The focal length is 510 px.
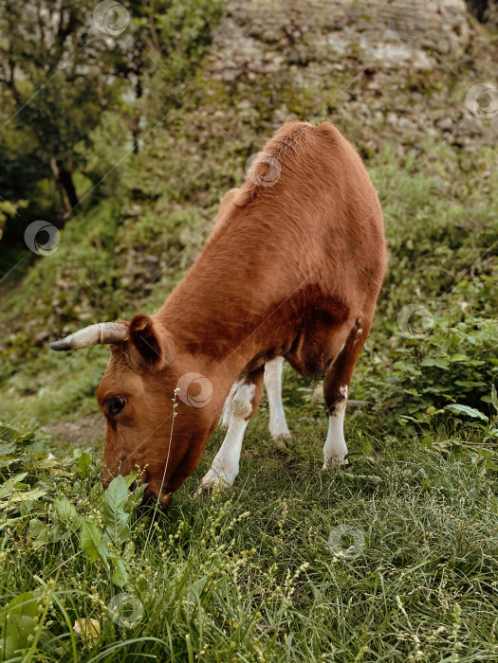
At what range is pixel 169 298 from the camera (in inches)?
108

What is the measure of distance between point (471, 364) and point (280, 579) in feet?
7.04

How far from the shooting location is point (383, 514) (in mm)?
2549

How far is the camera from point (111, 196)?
988cm

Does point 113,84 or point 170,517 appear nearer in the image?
point 170,517

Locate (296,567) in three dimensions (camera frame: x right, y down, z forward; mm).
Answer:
(218, 1085, 2348)

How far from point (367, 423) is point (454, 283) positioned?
2.95 meters

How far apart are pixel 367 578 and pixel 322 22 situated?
994cm

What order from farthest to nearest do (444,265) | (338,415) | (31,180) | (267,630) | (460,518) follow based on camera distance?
(31,180) > (444,265) > (338,415) > (460,518) > (267,630)

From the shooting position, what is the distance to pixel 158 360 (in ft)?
8.09

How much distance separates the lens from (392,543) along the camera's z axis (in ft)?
7.64

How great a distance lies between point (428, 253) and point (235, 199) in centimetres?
414

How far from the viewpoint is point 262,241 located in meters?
2.77

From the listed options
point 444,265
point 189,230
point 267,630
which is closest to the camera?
point 267,630

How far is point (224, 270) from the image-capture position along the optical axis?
8.78 ft

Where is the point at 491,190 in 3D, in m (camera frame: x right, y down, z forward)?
(3.49, -2.03, 7.36)

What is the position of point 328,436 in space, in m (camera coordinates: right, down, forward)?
(0.55, 0.73, 3.55)

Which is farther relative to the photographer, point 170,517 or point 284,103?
point 284,103

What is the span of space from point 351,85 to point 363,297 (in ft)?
22.8

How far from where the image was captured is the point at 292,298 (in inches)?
114

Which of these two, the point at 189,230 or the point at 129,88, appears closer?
the point at 189,230

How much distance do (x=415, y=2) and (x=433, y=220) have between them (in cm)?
550

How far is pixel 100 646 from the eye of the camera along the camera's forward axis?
1558mm
